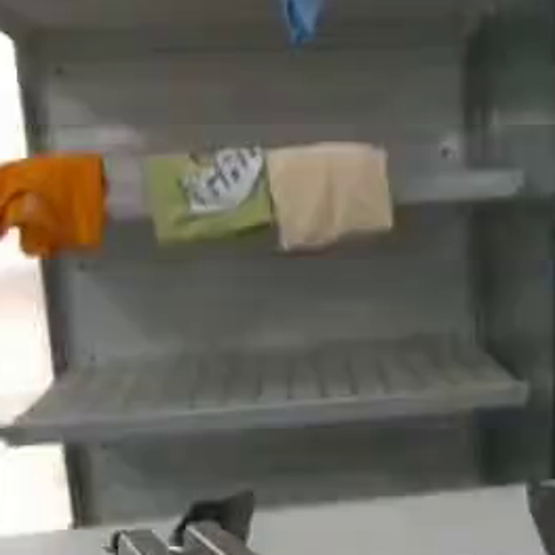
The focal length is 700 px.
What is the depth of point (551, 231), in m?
1.110
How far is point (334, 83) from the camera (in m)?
1.476
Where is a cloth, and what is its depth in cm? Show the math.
Position in the image: (326, 178)
Edges: (273, 202), (388, 187)
Apparent size = √((388 - 273)² + (202 - 187)²) = 116 px
Actual size ≈ 18.7 cm
Depth = focal length · actual size / apparent size = 700 · 18.7 / 116 = 112.8 cm
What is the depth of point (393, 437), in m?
1.590
